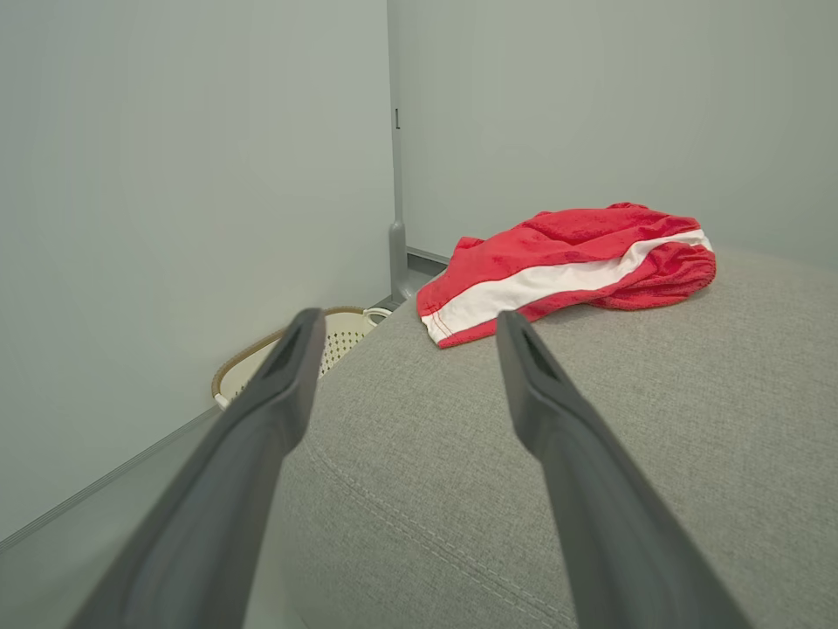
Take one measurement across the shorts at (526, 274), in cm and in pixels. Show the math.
Physical span ≈ 27.6 cm
Opposite edges: (417, 295), (708, 239)
Span in the image = sqrt((708 - 417)^2 + (295 - 239)^2) = 296 px
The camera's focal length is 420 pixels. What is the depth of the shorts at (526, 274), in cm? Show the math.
Distance = focal length * physical span / span in the image = 420 * 27.6 / 296 = 39.2 cm
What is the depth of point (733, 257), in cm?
44.6
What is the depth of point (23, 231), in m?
0.426
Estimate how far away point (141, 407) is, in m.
0.590
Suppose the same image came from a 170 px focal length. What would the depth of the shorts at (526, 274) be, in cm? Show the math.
Distance = focal length * physical span / span in the image = 170 * 27.6 / 296 = 15.9 cm
